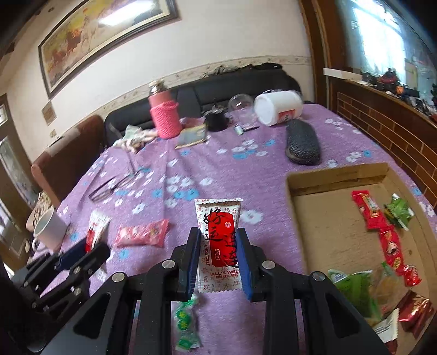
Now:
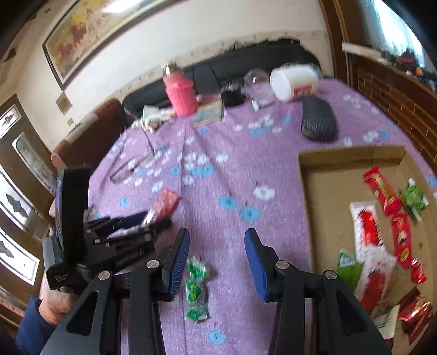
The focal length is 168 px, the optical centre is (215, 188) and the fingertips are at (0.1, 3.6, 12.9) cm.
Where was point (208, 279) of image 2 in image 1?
[197, 306]
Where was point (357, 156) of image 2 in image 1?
[342, 177]
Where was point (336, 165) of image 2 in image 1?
[323, 186]
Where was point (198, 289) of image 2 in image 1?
[188, 317]
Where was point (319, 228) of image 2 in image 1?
[310, 248]
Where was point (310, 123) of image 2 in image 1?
[295, 145]
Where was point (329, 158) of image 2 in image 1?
[315, 179]
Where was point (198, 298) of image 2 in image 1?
[188, 326]
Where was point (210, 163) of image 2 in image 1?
[194, 187]
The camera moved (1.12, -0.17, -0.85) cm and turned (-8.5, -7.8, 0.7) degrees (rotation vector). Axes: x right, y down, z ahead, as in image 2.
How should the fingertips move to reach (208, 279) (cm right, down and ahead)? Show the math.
In image 1: (197, 306)
Lens distortion: too large to triangulate
Depth ≈ 16.4 cm
Right of the camera ≈ -0.9 cm
Down from the camera ≈ 9.9 cm
Offset = (right, down, depth) − fingertips = (-0.9, 9.9, 16.4) − (0.1, 3.6, 12.9) = (-1.0, 6.3, 3.5) cm
Between the fingers? no
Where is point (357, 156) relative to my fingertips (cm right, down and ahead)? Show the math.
In image 1: (342, 177)
Lens distortion: too large to triangulate
Depth ≈ 16.6 cm
Right of the camera ≈ 19.3 cm
Down from the camera ≈ -4.3 cm
Offset = (right, down, depth) − fingertips = (19.3, -4.3, 16.6) − (0.1, 3.6, 12.9) = (19.2, -7.9, 3.7) cm
Between the fingers? no
